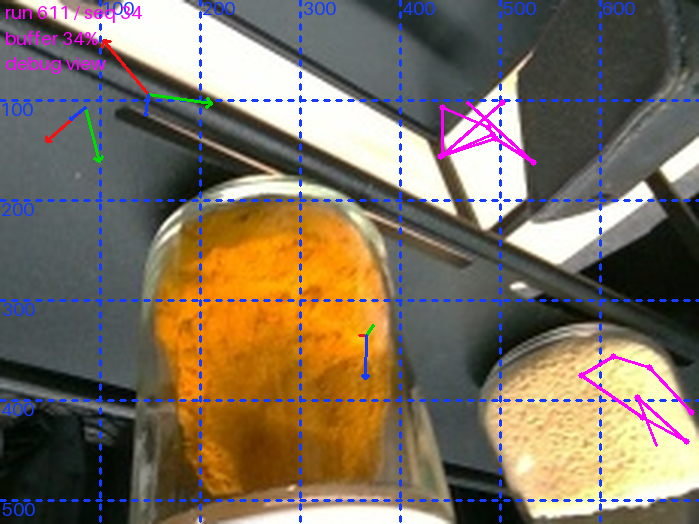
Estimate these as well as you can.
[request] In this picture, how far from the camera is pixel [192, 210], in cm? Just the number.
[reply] 13.8
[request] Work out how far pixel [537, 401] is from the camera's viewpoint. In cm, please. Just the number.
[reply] 20.4
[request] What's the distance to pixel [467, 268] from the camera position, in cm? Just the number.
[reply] 18.5
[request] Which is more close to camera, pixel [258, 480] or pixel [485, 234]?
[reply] pixel [258, 480]
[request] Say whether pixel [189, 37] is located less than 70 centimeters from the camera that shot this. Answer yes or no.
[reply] yes
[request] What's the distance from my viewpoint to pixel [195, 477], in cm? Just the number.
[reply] 10.9
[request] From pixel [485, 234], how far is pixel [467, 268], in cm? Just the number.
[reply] 1.7
